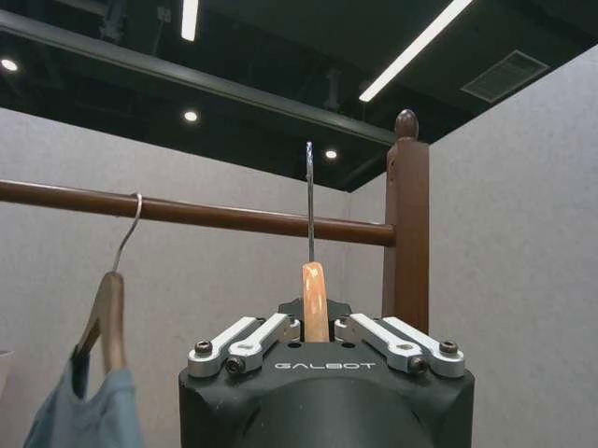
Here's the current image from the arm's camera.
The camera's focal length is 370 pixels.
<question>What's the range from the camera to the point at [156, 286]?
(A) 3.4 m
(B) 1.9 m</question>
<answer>B</answer>
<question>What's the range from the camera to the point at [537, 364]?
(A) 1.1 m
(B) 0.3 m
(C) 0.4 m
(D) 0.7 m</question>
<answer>A</answer>
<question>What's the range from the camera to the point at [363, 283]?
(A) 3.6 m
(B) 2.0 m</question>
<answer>B</answer>
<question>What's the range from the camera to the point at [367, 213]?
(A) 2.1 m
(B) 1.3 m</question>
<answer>A</answer>
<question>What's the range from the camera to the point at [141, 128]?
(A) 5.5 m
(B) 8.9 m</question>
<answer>A</answer>
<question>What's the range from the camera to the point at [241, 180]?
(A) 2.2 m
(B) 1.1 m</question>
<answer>A</answer>
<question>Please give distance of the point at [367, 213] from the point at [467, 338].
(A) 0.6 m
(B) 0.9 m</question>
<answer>B</answer>
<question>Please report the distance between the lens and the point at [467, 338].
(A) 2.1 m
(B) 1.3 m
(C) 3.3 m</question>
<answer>B</answer>
